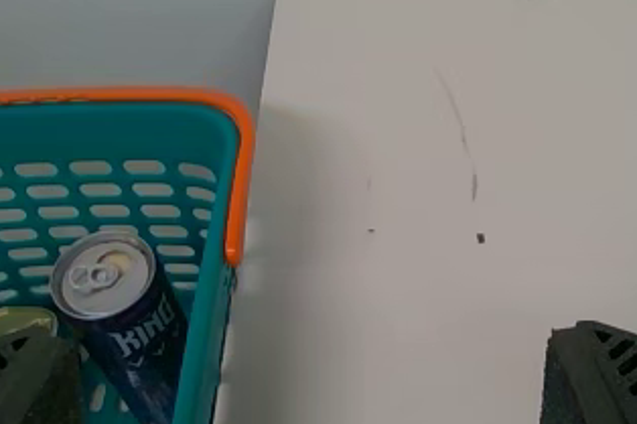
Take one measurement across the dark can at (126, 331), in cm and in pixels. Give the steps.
Real size ≈ 5.4 cm
Edges: (91, 357), (173, 297)
Apparent size = sqrt((173 - 91)^2 + (357 - 297)^2) = 102 px
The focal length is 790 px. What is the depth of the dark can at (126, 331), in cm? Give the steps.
Distance from the camera = focal length * real size / apparent size = 790 * 5.4 / 102 = 41.8 cm
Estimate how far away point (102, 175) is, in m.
0.476
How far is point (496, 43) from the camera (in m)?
0.498
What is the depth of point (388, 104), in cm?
47.5
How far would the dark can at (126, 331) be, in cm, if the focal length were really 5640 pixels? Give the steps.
Distance from the camera = focal length * real size / apparent size = 5640 * 5.4 / 102 = 298.6 cm
